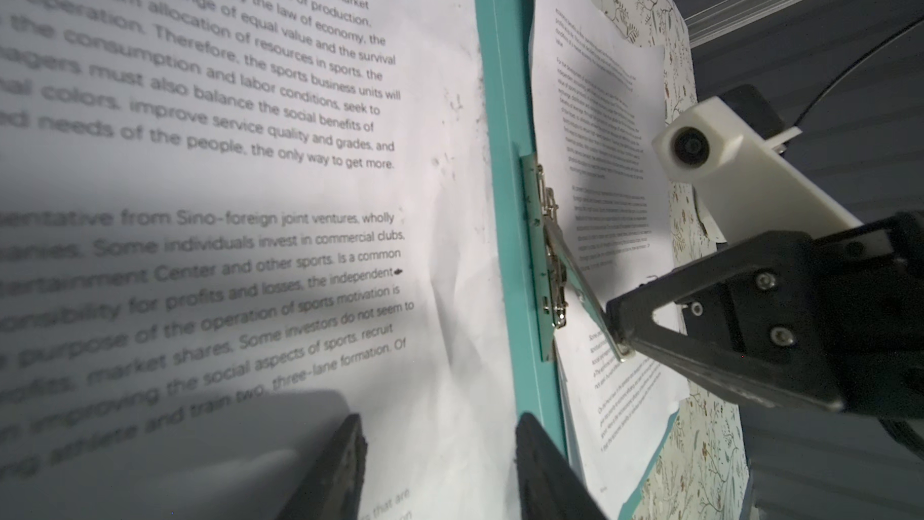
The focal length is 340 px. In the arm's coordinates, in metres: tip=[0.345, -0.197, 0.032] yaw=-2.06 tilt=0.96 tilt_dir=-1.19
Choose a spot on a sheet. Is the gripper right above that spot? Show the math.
Sheet: at (226, 258)
Where the gripper would land: (397, 422)
Offset right in the picture ≈ -0.051 m
Offset up in the picture ≈ 0.043 m
Picture right, in the arm's axes = (cos(yaw), sin(yaw)) = (cos(-2.06), sin(-2.06)) = (-0.470, -0.883)
Picture up, in the arm's axes = (-sin(yaw), cos(yaw)) = (0.883, -0.470)
Move = offset right × picture right + offset up × picture up = -0.051 × (-0.470, -0.883) + 0.043 × (0.883, -0.470) = (0.062, 0.025) m
Target = tip + move = (0.345, -0.197) + (0.062, 0.025) = (0.407, -0.172) m
Distance to move = √(0.062² + 0.025²) = 0.067 m
Lined up (within 0.02 m)? 0.067 ≥ 0.02, so no
